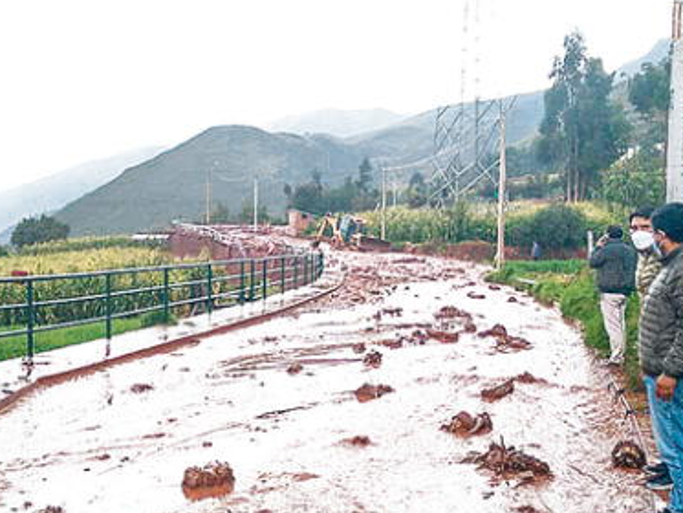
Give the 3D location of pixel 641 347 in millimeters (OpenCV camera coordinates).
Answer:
(1793, 542, 5224)

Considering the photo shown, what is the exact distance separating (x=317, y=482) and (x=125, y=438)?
7.34 feet

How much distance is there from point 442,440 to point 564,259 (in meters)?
37.8

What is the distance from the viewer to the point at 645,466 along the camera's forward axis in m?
6.80

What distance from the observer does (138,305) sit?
22264 millimetres

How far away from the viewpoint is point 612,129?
246 ft

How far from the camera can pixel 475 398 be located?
378 inches

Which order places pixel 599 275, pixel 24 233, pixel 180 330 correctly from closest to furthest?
pixel 599 275 → pixel 180 330 → pixel 24 233

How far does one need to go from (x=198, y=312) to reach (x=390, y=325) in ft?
16.8

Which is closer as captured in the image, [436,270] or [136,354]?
[136,354]

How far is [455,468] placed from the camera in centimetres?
675

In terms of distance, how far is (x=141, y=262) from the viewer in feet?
99.7

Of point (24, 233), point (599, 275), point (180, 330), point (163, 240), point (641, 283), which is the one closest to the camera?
point (641, 283)

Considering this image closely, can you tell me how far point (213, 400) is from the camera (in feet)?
31.2

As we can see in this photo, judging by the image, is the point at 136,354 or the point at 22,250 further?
the point at 22,250

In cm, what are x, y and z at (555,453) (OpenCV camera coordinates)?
(179, 164, 729)

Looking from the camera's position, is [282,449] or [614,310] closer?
[282,449]

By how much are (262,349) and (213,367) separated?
6.08 ft

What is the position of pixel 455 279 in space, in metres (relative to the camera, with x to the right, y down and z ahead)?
(4.06, 0.82, 31.26)

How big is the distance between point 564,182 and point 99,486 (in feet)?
248

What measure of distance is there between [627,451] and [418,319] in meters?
11.1

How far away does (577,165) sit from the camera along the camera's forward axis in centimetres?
7391

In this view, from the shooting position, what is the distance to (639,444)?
24.6 feet
